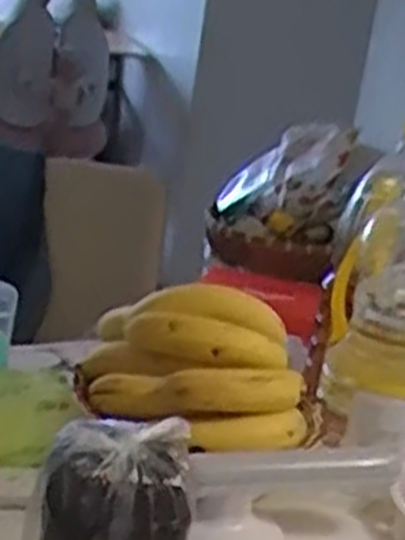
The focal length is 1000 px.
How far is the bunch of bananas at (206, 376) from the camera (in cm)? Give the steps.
Edge pixels: (77, 378), (303, 378)
Real size ≈ 18.1 cm
Size in the image = 303 − 77 = 226 px
Distance from the camera = focal length × real size / size in the image = 1000 × 18.1 / 226 = 80.1 cm
